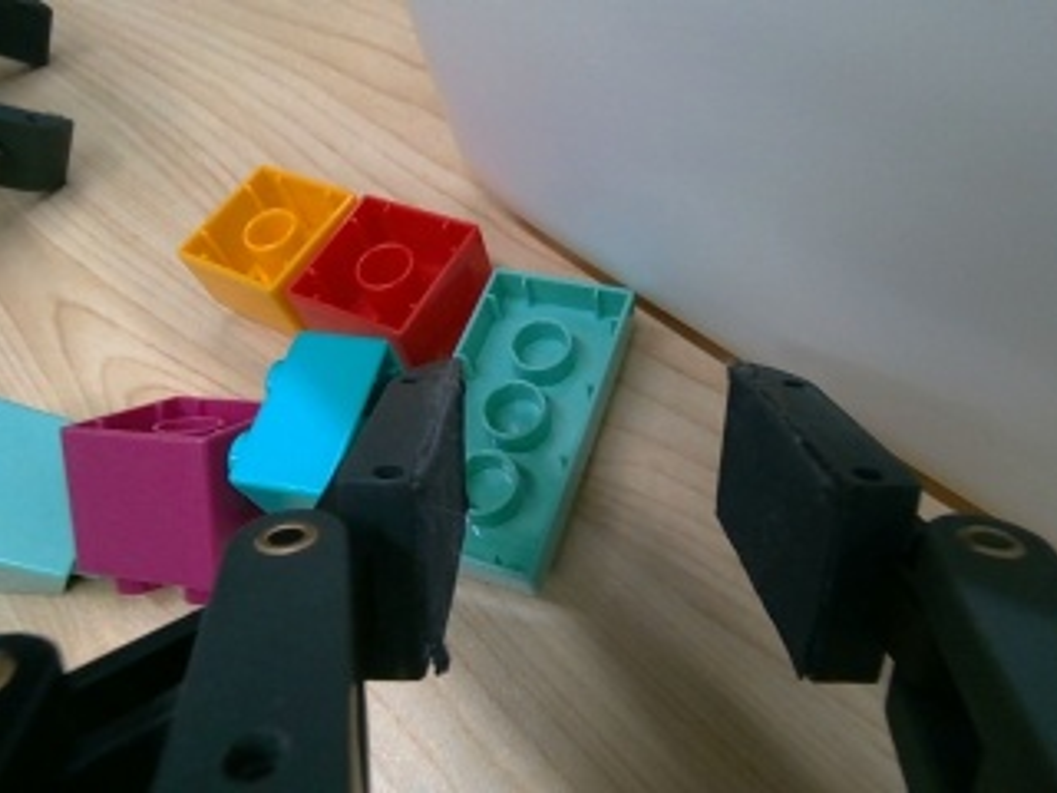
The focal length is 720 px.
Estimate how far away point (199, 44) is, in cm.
25.8
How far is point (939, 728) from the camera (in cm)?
6.5
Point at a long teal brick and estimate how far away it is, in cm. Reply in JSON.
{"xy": [540, 424], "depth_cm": 13.8}
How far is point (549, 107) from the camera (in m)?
0.126
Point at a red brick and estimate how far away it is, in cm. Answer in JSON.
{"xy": [388, 275], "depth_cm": 15.9}
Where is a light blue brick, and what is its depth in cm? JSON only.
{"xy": [308, 424], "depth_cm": 12.3}
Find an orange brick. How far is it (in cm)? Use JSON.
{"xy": [269, 232], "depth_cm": 17.1}
